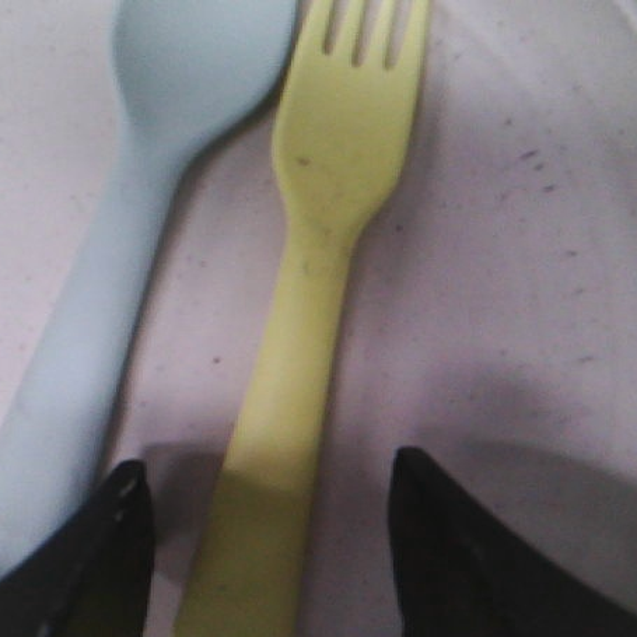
(1) Relative to where the fork at pixel (347, 97) is in the frame, is the plate at pixel (528, 329) up or down?
Solution: Down.
(2) For the plate at pixel (528, 329) to end up at the fork at pixel (347, 97), does it shift right or left?
Solution: Left.
(3) Moving 2 centimetres along the pointing direction, do the gripper's fingertips overshoot the fork at pixel (347, 97)?
Solution: No.
